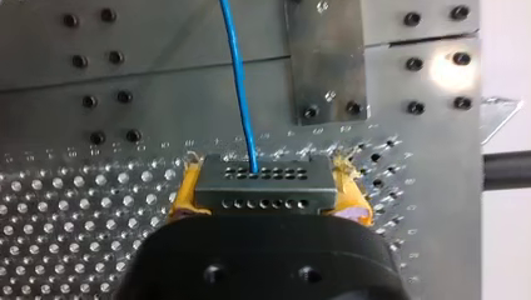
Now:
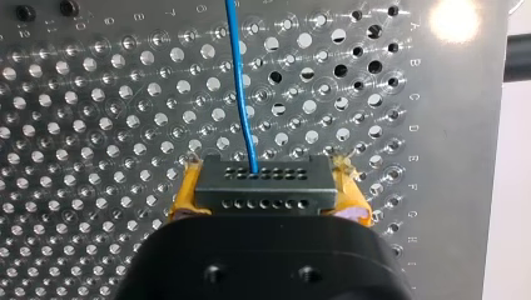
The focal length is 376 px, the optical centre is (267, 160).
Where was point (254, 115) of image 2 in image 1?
hidden
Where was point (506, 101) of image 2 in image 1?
[489, 206]
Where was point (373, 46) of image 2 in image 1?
[376, 165]
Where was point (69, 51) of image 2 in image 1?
[131, 167]
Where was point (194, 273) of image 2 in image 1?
on the gripper
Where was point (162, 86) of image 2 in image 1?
hidden
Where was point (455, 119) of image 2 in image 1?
[445, 223]
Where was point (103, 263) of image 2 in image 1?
out of view
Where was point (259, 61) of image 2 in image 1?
hidden
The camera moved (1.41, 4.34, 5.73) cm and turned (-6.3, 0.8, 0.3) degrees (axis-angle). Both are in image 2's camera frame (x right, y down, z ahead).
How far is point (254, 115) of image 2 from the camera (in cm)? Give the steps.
In image 1: hidden, so can't triangulate
Estimated depth ~ 26.6 cm
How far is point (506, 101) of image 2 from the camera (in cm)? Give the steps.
In image 1: (489, 206)
Lens distortion: small
Without the rotation = (489, 206) rotated by (6.3, -0.8, -0.3) degrees = (481, 163)
Disparity in y = 163 - 101 = 62 px
Pixels from centre = 163 - 160 = 3 px
Depth = (focal length * move down - pixels from centre * move ahead) / disparity = (376 * 4.34 - 3 * 5.73) / 62 = (1631.84 - 17.19) / 62 = 1614.65 / 62 = 26.0 cm
